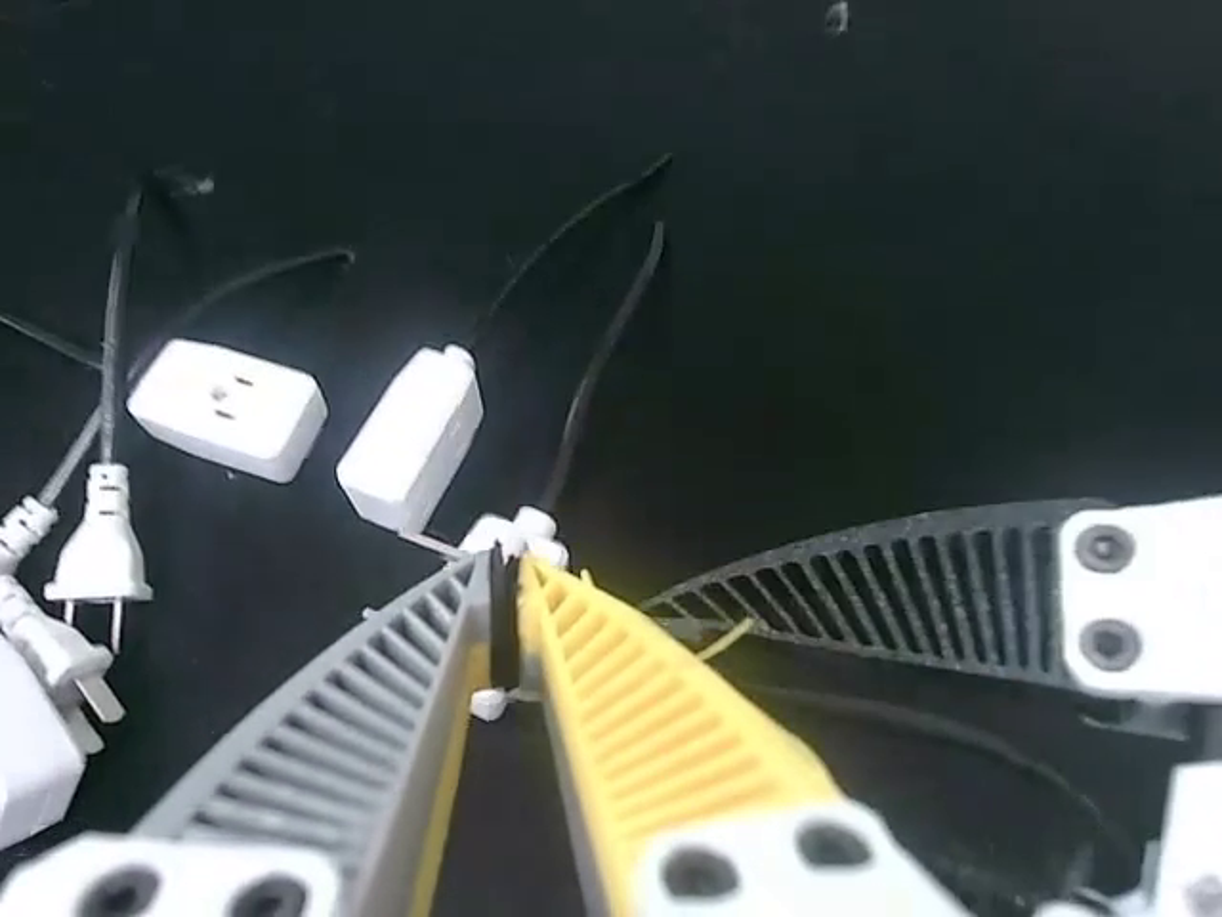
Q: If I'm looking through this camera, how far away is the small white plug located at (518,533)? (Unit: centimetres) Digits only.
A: 24.1
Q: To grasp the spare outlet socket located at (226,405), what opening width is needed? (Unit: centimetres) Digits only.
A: 3.3
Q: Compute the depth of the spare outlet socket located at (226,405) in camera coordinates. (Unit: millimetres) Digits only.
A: 253
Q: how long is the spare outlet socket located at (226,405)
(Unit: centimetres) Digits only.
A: 5.3
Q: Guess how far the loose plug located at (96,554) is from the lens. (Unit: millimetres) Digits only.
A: 235
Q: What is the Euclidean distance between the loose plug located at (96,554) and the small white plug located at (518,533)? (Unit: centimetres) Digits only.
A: 11.3
